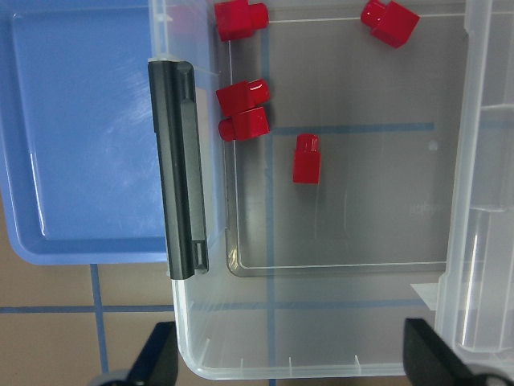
### In order to align with the small red block seen at (307, 156), should the arm translate left or right?
right

### in the cam frame, jaws up or down toward the small red block seen at (307, 156)
up

### Estimate how much forward motion is left before the fingertips draw level with the small red block seen at (307, 156).
0.28 metres

